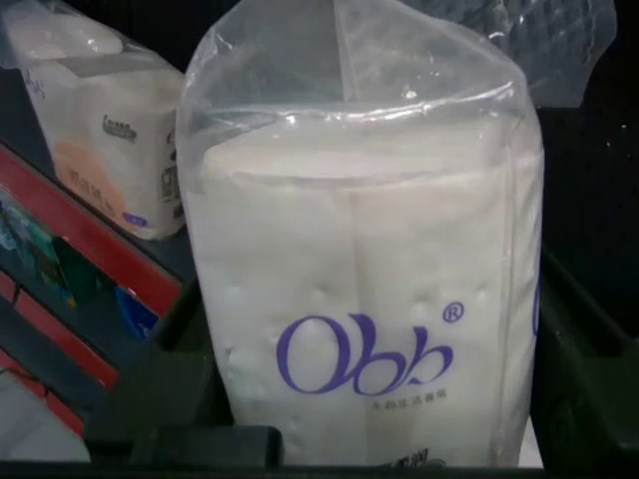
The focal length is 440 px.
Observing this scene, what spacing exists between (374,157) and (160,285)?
1.312 feet

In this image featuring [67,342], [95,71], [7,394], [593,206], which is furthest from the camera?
[7,394]

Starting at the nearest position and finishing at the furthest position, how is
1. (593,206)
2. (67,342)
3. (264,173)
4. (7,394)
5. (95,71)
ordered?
(264,173) < (95,71) < (593,206) < (67,342) < (7,394)

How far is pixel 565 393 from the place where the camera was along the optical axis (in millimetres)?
77

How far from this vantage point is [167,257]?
17.16 inches

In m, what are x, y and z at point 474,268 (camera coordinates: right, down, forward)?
(0.026, 0.005, 0.070)

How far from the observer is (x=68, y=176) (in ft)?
1.478

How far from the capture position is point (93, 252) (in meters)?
0.456

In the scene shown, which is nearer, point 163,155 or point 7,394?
point 163,155

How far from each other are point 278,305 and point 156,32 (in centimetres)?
75.7

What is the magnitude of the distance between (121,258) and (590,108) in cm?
48.9

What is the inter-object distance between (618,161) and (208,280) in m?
0.480

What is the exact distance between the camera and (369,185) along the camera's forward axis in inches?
2.48

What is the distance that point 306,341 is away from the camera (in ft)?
0.240

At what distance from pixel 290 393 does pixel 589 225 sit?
49.3 cm

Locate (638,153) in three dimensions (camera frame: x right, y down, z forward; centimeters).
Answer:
(31.4, -8.4, 40.9)

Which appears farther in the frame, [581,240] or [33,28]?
[581,240]

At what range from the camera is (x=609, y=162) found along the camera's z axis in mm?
427

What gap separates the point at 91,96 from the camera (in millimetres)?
345

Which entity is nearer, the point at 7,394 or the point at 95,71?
the point at 95,71

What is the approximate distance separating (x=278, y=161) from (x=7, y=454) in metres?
1.318

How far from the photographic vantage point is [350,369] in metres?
0.074

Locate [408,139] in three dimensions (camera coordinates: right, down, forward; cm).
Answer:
(1.4, -1.6, 6.7)
